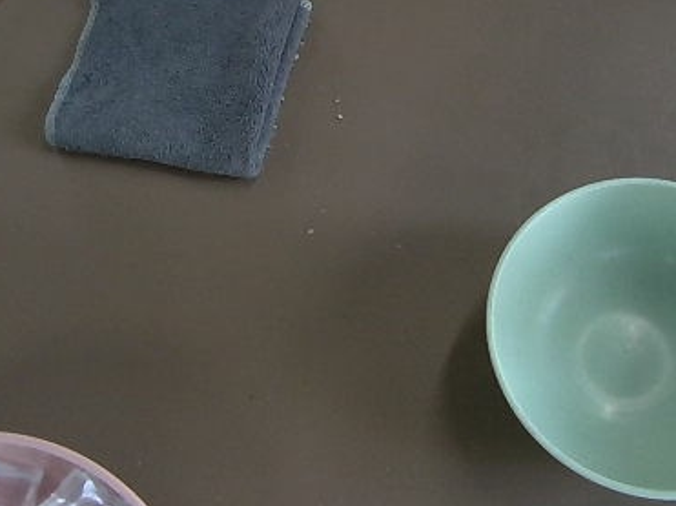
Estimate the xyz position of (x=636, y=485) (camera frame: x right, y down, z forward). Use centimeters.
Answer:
(11.7, 9.1, 33.6)

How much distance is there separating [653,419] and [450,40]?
0.227 metres

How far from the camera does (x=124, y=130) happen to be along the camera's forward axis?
1.501ft

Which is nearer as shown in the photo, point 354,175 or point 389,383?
point 389,383

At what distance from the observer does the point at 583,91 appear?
450 mm

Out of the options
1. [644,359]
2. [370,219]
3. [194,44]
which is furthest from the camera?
[194,44]

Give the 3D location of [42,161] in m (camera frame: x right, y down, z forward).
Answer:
(-0.165, -0.052, 0.473)

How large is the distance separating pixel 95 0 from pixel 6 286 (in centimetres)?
17.5

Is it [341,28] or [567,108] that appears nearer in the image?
[567,108]

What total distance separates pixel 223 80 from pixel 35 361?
17.6cm

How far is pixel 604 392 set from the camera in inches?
15.37

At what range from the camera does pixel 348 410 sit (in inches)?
16.17

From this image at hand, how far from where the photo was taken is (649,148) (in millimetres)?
436

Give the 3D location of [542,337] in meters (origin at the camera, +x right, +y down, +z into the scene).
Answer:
(0.095, 0.039, 0.393)

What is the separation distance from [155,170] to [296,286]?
105 millimetres

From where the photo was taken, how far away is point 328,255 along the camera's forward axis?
437mm

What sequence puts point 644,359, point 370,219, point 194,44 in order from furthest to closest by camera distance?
point 194,44 > point 370,219 > point 644,359

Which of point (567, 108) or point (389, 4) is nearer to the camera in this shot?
point (567, 108)

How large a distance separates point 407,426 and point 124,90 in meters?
0.239

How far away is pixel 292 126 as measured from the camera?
1.516 ft

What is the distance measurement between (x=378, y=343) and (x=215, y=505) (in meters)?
0.107

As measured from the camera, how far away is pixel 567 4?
46.8cm

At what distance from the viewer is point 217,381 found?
1.386 ft
